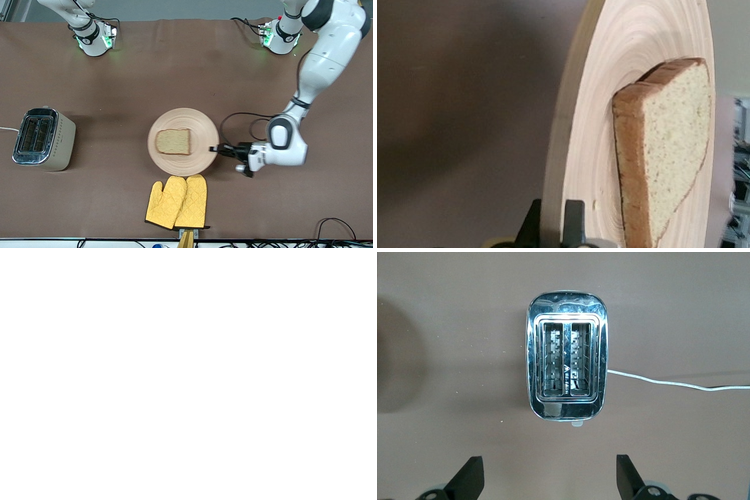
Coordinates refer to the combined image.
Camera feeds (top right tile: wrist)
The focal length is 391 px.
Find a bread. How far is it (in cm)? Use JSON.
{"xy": [668, 147], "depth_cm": 24.7}
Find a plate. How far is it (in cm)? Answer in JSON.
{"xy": [631, 26], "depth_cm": 22.3}
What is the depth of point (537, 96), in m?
0.329
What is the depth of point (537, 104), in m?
0.330
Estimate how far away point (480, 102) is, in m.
0.271
